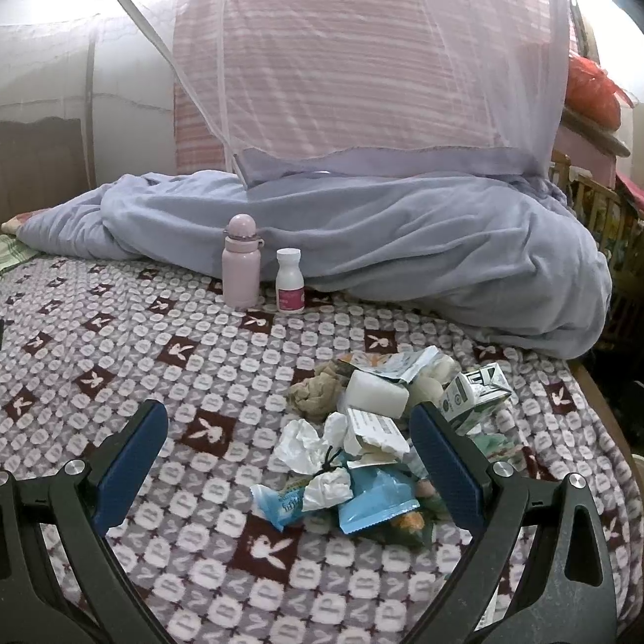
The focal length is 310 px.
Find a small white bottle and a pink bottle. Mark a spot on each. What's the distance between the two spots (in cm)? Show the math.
Small white bottle: at (289, 280), depth ≈ 51.2 cm
Pink bottle: at (240, 263), depth ≈ 51.0 cm
Difference across the image ≈ 9.0 cm
Depth difference = 51.2 - 51.0 = 0.2 cm
Straight-line distance = √(difference across the image² + depth difference²) = √(9.0² + 0.2²) = 9.0 cm
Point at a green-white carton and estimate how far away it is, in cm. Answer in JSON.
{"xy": [476, 392], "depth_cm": 21.4}
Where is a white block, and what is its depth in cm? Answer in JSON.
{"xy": [375, 397], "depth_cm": 27.9}
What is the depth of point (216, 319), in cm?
51.0
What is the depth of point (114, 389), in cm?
36.0
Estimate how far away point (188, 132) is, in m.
1.362
